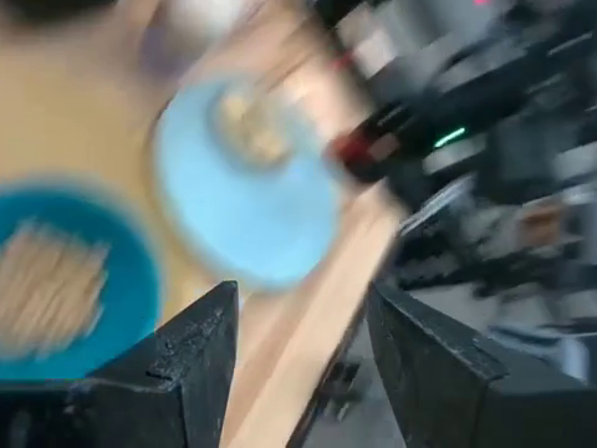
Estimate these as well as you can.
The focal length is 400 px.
> Give me the depth of pixel x=175, y=256.
Options: 41.1 cm | 69.2 cm
41.1 cm
> In terms of distance from the camera, by what margin does pixel x=311, y=130 exceed pixel x=255, y=147?
Options: 25.6 cm | 13.8 cm
13.8 cm
> Measure how far pixel x=210, y=26 and pixel x=83, y=34 are from each other.
Options: 9.4 cm | 14.4 cm | 6.2 cm | 4.0 cm
14.4 cm
> How far is pixel x=541, y=90 from pixel x=255, y=147?
Options: 13.9 cm | 30.3 cm
30.3 cm
> depth from camera for pixel x=210, y=26
Options: 38.7 cm | 80.9 cm
38.7 cm
> what is distance of pixel x=95, y=77 to the camera
Options: 40.4 cm | 23.7 cm
40.4 cm
> depth of pixel x=541, y=90
Options: 36.2 cm | 20.0 cm
36.2 cm
> depth from camera for pixel x=83, y=34
Options: 261.6 cm | 76.0 cm | 41.0 cm | 141.0 cm
41.0 cm
